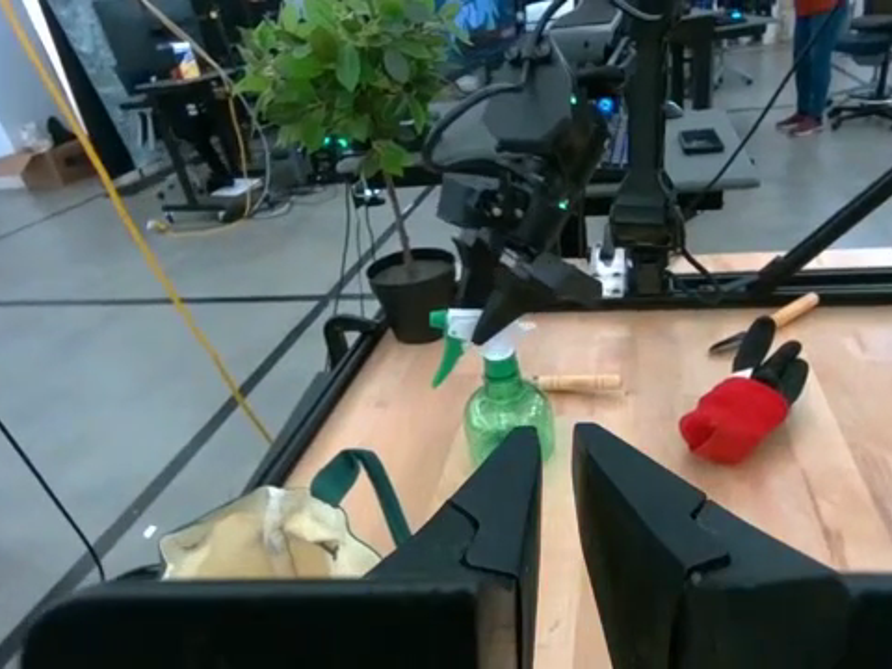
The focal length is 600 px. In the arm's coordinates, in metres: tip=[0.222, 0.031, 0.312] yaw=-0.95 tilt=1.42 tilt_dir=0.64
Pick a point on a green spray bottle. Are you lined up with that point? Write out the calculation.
Green spray bottle: at (508, 406)
Spot straight below the gripper: below the picture
Gap right in the picture ≈ -0.026 m
Gap up in the picture ≈ 0.353 m
Picture right, in the arm's axes = (cos(yaw), sin(yaw)) = (cos(-0.95), sin(-0.95)) = (0.582, -0.813)
Picture up, in the arm's axes = (-sin(yaw), cos(yaw)) = (0.813, 0.582)
Move = gap right × picture right + gap up × picture up = -0.026 × (0.582, -0.813) + 0.353 × (0.813, 0.582) = (0.272, 0.227) m
New position = tip + move = (0.222, 0.031) + (0.272, 0.227) = (0.494, 0.258) m
Distance to move = √(0.272² + 0.227²) = 0.354 m
Lined up (within 0.02 m)? 0.354 ≥ 0.02, so no
